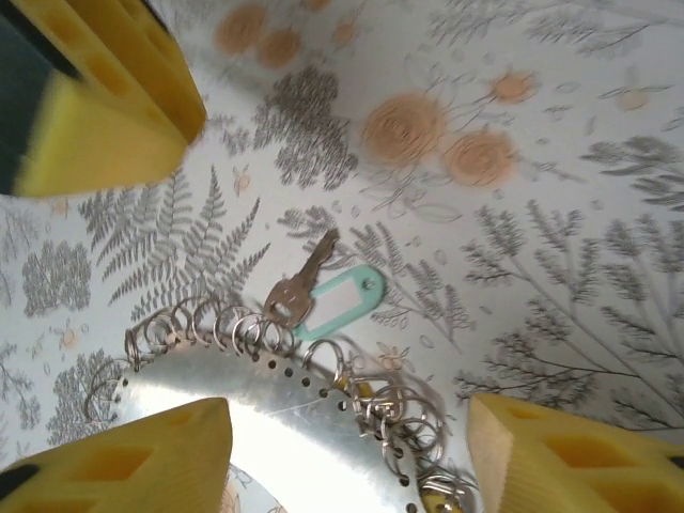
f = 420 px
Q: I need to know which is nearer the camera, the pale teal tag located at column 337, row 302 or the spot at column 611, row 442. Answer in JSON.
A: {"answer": "spot at column 611, row 442"}
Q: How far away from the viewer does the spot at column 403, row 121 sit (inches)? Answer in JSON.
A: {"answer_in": 8.2}
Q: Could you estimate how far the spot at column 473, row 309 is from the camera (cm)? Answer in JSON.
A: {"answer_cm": 17.1}
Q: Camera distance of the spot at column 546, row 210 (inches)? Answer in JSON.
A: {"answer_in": 6.8}
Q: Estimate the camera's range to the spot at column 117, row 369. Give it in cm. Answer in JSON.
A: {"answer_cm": 23.0}
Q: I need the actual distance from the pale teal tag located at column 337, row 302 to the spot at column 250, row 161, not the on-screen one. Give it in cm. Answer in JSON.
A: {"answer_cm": 10.1}
